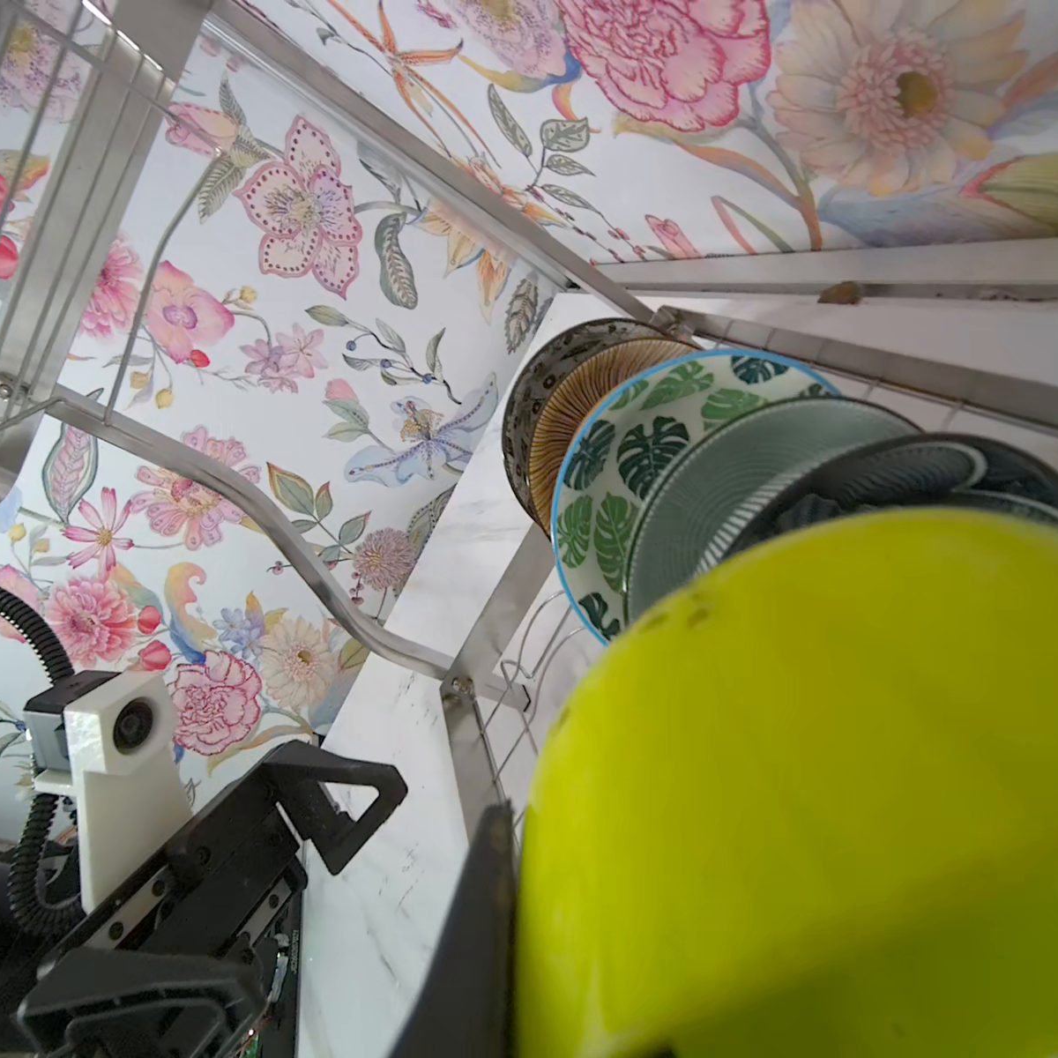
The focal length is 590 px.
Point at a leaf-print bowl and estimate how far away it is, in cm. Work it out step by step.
Pixel: (701, 391)
Edges: (559, 572), (760, 353)
Size in pixels = √((760 − 559)² + (572 − 353)²) = 297 px
Physical size ≈ 10.3 cm
Depth = focal length × physical size ÷ size in pixels = 590 × 10.3 ÷ 297 = 20.5 cm
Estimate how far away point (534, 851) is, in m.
0.072
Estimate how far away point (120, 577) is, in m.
0.764
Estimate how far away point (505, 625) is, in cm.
39.8
